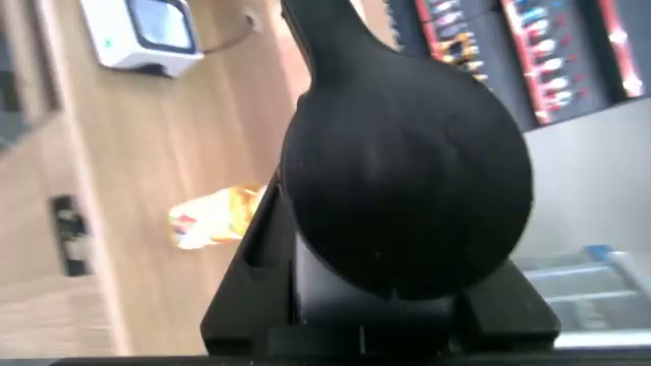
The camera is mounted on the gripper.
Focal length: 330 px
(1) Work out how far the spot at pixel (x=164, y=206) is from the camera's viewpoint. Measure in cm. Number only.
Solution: 43.8
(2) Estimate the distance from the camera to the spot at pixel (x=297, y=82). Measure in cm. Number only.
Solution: 78.5
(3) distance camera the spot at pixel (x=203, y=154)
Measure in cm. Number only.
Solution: 52.0
